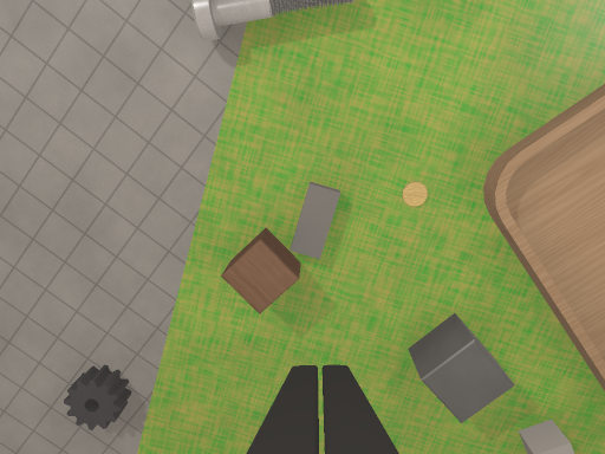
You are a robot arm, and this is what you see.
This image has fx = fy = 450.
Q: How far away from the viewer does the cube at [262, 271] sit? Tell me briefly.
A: That's 30.5 cm.
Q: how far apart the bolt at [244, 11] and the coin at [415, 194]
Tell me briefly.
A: ~16.9 cm
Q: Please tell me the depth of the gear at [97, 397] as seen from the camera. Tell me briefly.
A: I'd say 34.9 cm.
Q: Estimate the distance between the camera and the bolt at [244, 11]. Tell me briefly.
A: 28.4 cm, roughly.
